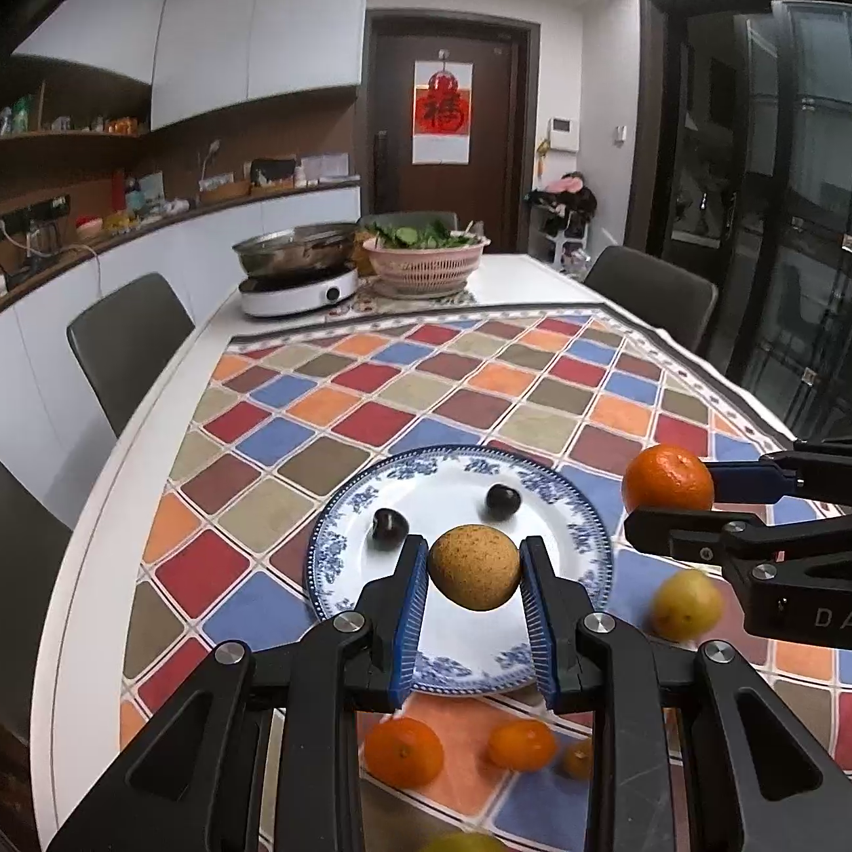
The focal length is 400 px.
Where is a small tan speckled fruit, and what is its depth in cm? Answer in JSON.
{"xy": [474, 567], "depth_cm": 10.3}
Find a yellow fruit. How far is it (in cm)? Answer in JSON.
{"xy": [686, 604], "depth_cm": 20.5}
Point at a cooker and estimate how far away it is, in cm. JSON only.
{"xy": [297, 274], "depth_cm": 63.9}
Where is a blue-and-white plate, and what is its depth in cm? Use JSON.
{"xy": [544, 488], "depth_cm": 32.7}
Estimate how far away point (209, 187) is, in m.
1.348
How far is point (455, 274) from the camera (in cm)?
70.0
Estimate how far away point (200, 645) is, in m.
0.203
